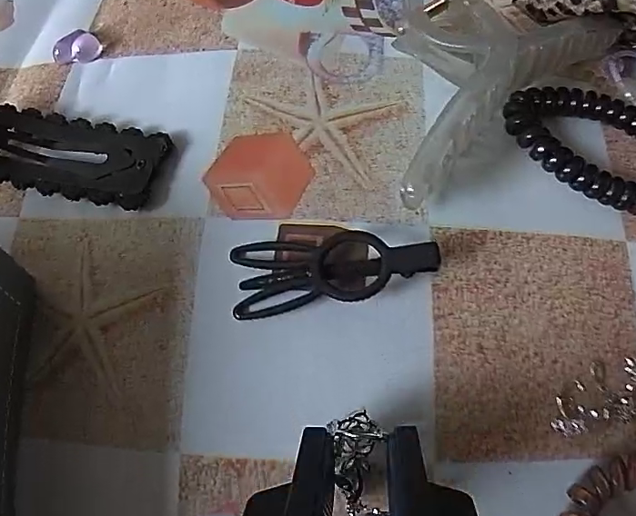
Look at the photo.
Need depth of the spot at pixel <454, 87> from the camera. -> about 0.178 metres
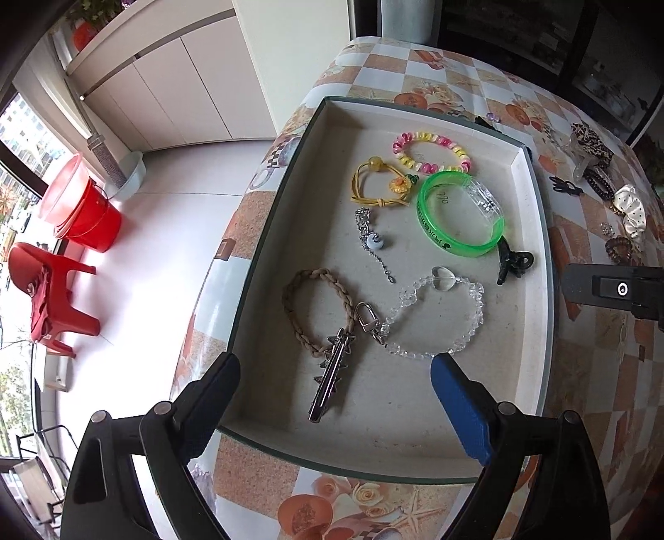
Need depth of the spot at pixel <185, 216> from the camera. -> about 0.923 metres
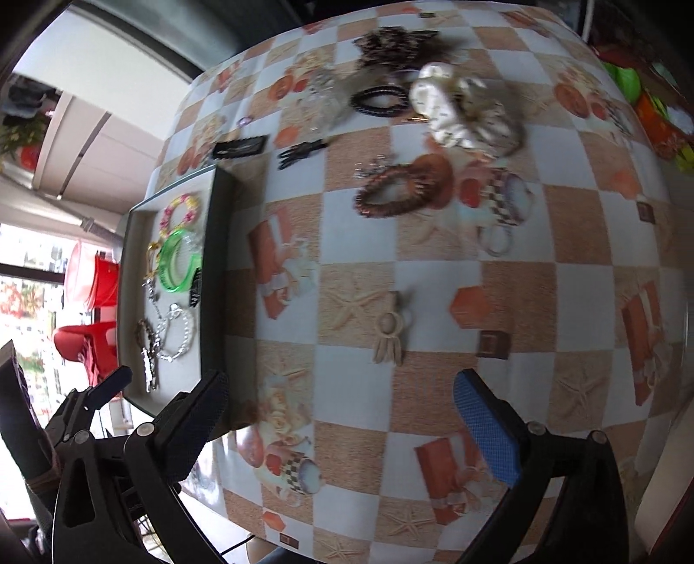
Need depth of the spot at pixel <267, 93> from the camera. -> about 0.275 metres
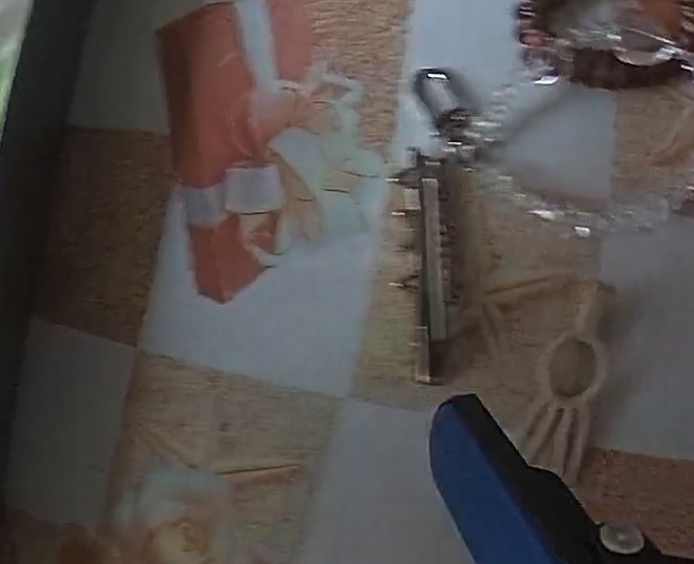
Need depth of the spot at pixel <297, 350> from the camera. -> about 0.182 metres
